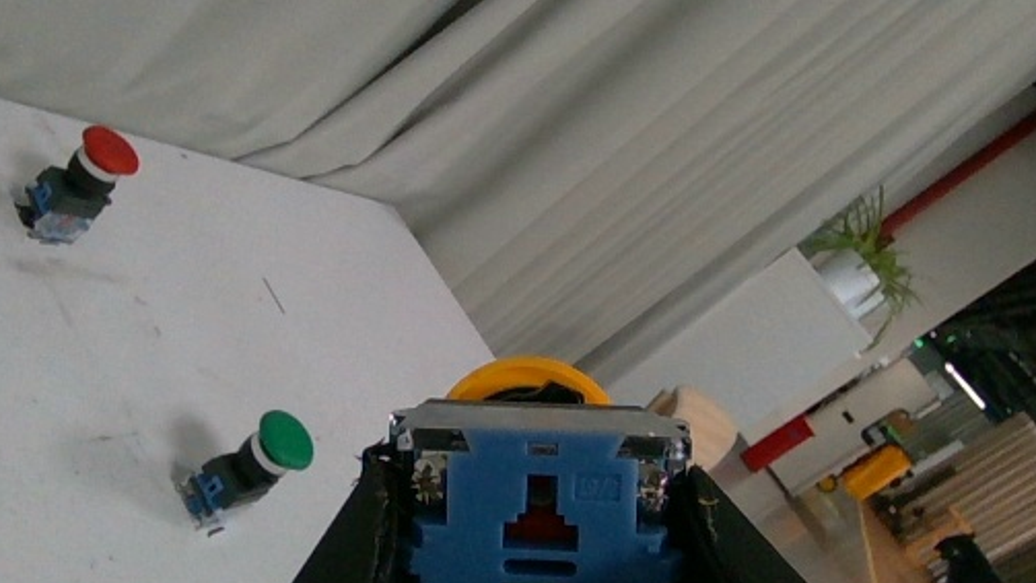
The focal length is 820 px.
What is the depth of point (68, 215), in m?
0.510
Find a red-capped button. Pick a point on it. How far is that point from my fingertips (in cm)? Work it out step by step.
Where the fingertips would meet: at (523, 464), depth ≈ 10.2 cm
Red-capped button: at (110, 151), depth ≈ 50.0 cm
Forward = object depth - fingertip depth = 50.0 - 10.2 = 39.8 cm
Right of the fingertips ≈ -21.8 cm
Down from the fingertips ≈ -10.7 cm
Total distance = sqrt(forward^2 + right^2 + down^2) = sqrt(39.8^2 + (-21.8)^2 + (-10.7)^2) = 46.6 cm
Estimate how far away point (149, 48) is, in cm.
59.2
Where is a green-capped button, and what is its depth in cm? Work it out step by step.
Pixel: (283, 439)
Edge pixels: (286, 413), (286, 468)
Apparent size = 468 - 413 = 55 px
Real size ≈ 3.2 cm
Depth = focal length * real size / apparent size = 820 * 3.2 / 55 = 47.7 cm
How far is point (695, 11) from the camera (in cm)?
93.3
